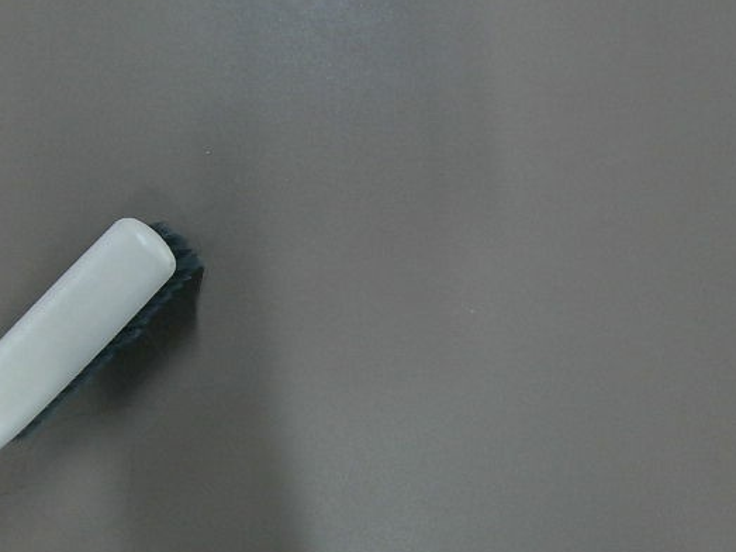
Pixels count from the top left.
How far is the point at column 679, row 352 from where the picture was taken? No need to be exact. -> 37 cm.
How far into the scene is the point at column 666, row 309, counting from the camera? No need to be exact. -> 37 cm.
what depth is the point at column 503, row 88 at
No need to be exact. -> 37 cm.
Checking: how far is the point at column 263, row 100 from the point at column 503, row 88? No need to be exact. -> 14 cm.
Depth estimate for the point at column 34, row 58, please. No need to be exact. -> 37 cm.
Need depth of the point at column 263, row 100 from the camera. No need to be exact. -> 37 cm.
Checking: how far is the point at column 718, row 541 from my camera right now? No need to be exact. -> 37 cm.
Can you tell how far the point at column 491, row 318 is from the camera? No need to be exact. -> 37 cm.
